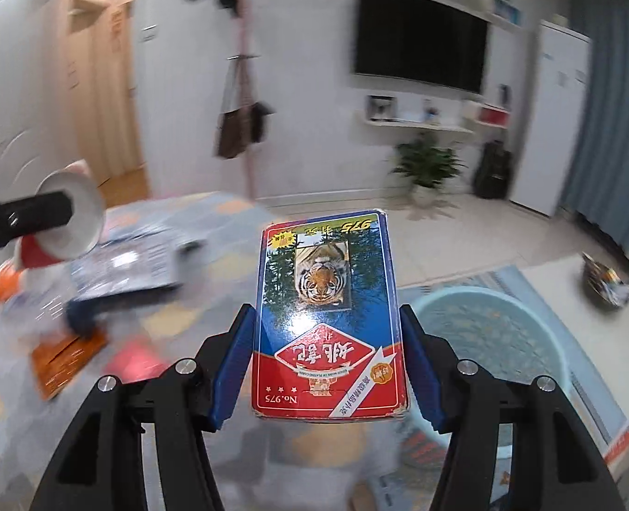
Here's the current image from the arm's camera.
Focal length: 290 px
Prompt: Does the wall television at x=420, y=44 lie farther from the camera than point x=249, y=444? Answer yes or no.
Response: Yes.

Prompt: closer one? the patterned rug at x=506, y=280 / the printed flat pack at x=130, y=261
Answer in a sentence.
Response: It looks like the printed flat pack is nearer.

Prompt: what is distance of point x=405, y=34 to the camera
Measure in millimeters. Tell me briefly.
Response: Maybe 1287mm.

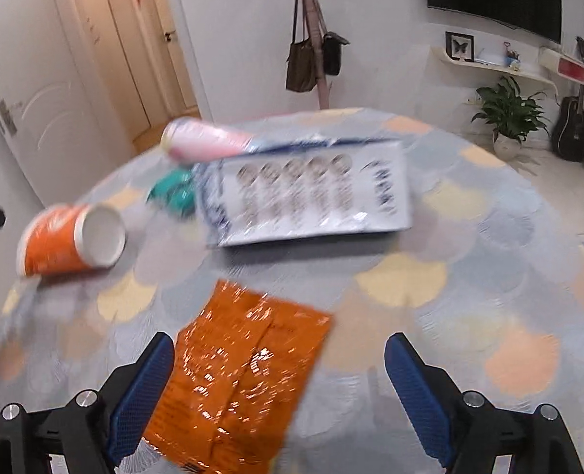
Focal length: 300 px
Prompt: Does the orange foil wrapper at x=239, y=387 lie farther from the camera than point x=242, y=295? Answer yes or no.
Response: No.

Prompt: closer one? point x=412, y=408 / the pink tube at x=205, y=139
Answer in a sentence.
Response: It looks like point x=412, y=408 is nearer.

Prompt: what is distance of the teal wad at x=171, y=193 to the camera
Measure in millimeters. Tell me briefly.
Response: Maybe 238mm.

